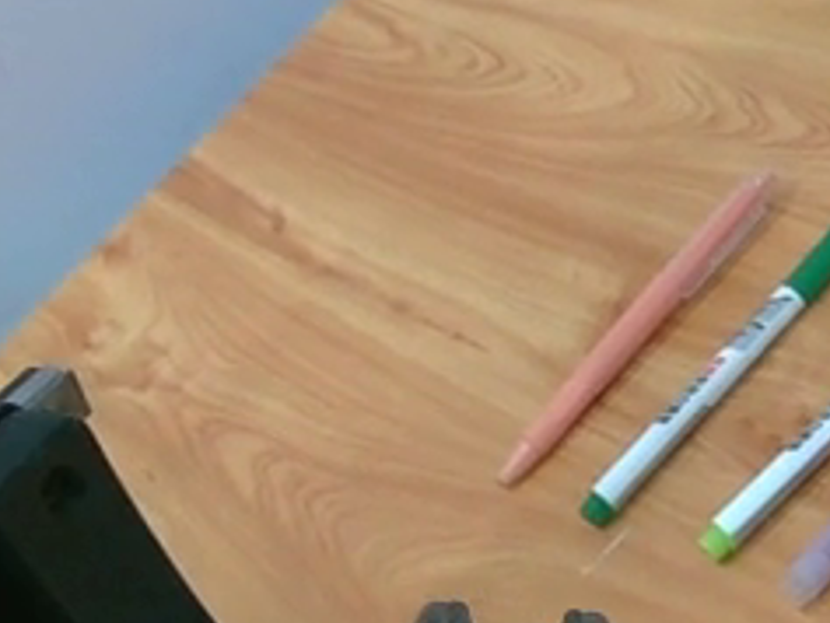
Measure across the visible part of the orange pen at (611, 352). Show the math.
Physical size ≈ 13.9 cm
Opposite edges: (501, 471), (771, 182)
Size in pixels = sqrt((771 - 501)^2 + (471 - 182)^2) = 396 px
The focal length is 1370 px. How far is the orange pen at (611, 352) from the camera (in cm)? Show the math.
Depth = focal length * physical size / size in pixels = 1370 * 13.9 / 396 = 48.1 cm
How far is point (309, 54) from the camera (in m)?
0.702
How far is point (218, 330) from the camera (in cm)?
59.6
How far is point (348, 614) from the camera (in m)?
0.462
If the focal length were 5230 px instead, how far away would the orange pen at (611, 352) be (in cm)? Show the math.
Depth = focal length * physical size / size in pixels = 5230 * 13.9 / 396 = 183.6 cm
